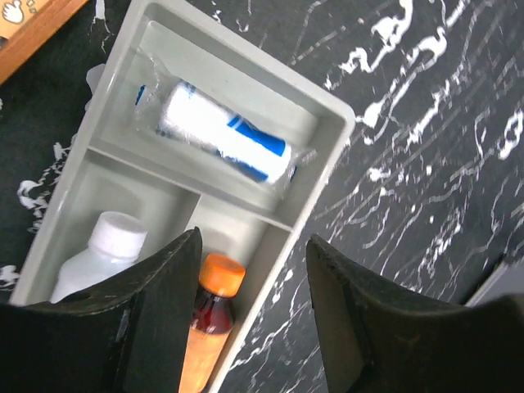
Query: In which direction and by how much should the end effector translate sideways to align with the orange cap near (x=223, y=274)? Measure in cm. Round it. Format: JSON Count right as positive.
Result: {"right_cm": -2}
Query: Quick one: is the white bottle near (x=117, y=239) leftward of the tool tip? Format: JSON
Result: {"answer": true}
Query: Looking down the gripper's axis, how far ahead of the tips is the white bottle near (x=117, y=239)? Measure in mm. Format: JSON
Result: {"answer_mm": 15}
